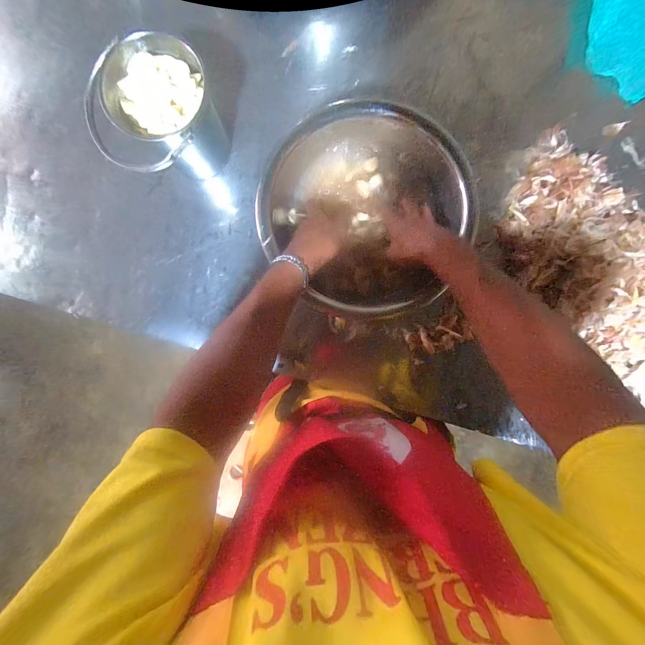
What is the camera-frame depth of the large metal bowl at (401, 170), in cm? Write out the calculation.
Edges: (254, 209), (478, 209)
Actual size across the line of sight ≈ 33.5 cm
Size in the image = 478 - 254 = 224 px
Focal length ≈ 290 px
Depth = focal length · actual size / size in the image = 290 · 33.5 / 224 = 43.4 cm
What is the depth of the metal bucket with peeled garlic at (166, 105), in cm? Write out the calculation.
Edges: (152, 31), (152, 173)
Actual size across the line of sight ≈ 20.8 cm
Size in the image = 173 - 31 = 142 px
Depth = focal length · actual size / size in the image = 290 · 20.8 / 142 = 42.5 cm
